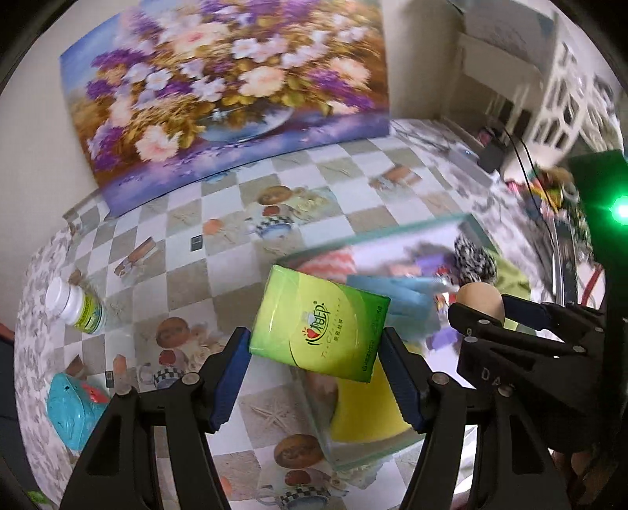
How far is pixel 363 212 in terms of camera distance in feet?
1.091

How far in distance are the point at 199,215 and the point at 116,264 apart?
175 mm

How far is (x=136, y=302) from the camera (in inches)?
10.79

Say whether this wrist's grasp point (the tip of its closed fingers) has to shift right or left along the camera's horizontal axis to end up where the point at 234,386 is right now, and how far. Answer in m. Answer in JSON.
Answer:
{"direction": "left", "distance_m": 0.032}

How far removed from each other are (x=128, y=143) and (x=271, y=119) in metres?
0.262

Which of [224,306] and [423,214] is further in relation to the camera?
[423,214]

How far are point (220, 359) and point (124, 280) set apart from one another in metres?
0.328

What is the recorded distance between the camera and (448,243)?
0.302 meters

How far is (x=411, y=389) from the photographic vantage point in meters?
0.072

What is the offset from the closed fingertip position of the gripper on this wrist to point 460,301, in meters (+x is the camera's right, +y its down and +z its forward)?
(0.108, -0.011, 0.020)

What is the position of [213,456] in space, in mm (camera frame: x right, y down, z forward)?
(-108, 204, 185)

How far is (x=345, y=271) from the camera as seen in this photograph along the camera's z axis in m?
0.250

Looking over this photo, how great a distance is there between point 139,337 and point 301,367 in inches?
10.59

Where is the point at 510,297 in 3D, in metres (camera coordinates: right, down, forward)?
(0.158, 0.023, 0.143)

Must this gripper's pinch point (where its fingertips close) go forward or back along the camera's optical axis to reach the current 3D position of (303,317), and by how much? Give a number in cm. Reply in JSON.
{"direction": "back", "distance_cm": 1.8}

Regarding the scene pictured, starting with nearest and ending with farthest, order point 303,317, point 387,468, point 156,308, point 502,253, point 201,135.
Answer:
1. point 303,317
2. point 387,468
3. point 156,308
4. point 502,253
5. point 201,135

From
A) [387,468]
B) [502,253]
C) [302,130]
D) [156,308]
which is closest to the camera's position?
[387,468]

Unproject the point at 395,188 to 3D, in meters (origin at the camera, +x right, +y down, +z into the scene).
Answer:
(0.133, -0.131, 0.357)

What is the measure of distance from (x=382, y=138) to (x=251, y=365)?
0.469m

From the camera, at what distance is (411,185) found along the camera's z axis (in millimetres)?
360

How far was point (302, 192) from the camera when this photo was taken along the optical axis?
35.2 centimetres

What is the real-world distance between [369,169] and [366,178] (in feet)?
0.083

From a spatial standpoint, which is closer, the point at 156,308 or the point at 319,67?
the point at 156,308

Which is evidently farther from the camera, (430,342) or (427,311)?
(430,342)

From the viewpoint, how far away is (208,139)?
33.9cm

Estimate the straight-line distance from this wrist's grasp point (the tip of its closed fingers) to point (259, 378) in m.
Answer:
0.141

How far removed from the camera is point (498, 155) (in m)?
0.306
